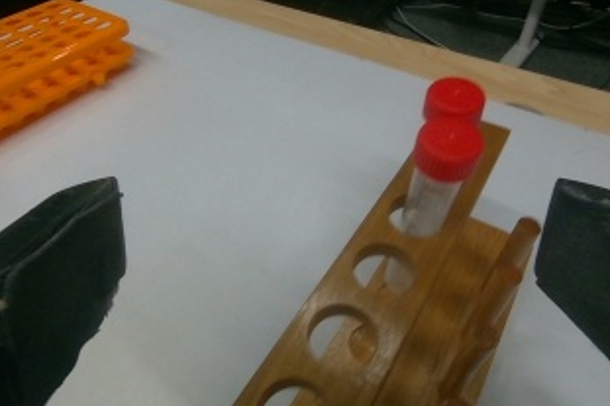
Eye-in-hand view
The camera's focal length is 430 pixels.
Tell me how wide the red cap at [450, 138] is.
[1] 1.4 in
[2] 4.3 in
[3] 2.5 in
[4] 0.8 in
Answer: 4
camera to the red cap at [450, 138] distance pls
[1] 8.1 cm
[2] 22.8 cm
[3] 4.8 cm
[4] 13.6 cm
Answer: 4
